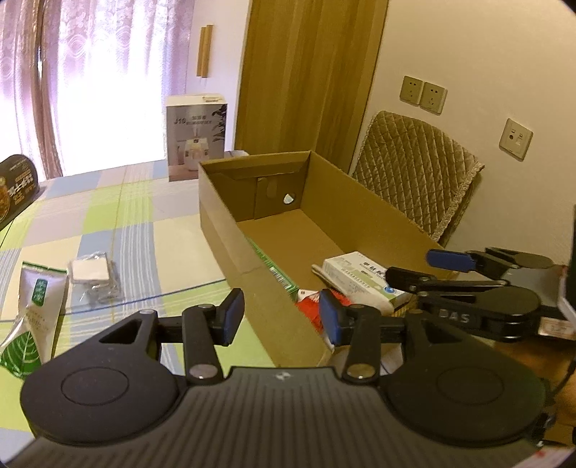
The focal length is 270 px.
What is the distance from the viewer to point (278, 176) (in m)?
0.470

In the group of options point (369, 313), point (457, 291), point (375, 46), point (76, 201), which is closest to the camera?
point (369, 313)

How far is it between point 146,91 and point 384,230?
135.7 centimetres

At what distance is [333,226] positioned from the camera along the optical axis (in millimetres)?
474

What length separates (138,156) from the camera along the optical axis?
1.323m

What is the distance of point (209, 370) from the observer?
6.1cm

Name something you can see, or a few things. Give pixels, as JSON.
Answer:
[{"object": "clear packet", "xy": [92, 275]}]

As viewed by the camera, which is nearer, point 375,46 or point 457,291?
point 457,291

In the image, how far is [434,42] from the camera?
58.2 cm

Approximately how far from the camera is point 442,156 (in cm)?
63.7

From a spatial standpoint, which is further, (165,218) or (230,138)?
(230,138)

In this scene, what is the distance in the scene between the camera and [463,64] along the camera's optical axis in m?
0.531

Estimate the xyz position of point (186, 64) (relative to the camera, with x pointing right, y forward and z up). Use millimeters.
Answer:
(-510, 1155, 870)

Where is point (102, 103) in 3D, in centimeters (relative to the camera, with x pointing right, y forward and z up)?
(-93.1, 104.1, 65.2)

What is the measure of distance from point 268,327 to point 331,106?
0.788 meters

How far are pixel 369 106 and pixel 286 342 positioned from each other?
91.9 cm

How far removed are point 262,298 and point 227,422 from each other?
8.35 inches

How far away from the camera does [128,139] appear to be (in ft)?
4.055
